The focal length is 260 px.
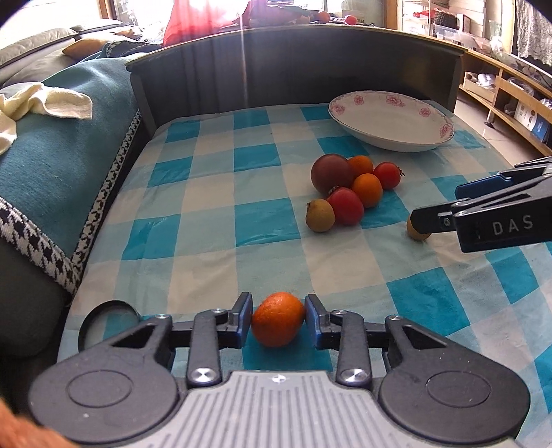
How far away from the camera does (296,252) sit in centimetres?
20.9

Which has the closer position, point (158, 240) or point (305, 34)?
point (158, 240)

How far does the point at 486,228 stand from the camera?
97mm

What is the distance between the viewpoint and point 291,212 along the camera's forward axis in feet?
0.787

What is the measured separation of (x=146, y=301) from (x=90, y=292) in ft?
0.213

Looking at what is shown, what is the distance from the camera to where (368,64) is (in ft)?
1.159

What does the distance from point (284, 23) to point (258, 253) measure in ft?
1.411

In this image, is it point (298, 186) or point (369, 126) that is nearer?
point (298, 186)

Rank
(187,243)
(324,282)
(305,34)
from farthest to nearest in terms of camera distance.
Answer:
(305,34)
(187,243)
(324,282)

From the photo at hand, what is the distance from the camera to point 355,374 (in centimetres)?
5.8

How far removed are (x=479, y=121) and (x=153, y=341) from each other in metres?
1.633

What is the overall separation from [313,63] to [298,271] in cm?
35.2

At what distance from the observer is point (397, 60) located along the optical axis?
34.5cm

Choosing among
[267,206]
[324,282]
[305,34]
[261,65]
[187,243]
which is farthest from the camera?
[261,65]

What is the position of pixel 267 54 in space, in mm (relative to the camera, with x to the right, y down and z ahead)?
(-16, -291, 328)

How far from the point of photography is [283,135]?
1.109ft

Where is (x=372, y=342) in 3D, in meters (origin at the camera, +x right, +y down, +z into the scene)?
(0.039, 0.043, 0.095)

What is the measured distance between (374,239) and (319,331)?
0.132m

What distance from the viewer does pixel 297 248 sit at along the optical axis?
0.211 meters

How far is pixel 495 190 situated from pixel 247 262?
0.670 feet

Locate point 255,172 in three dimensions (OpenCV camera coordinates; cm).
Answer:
(-2.6, -7.5, 28.4)

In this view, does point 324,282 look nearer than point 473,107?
Yes

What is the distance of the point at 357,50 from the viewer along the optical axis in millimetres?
331
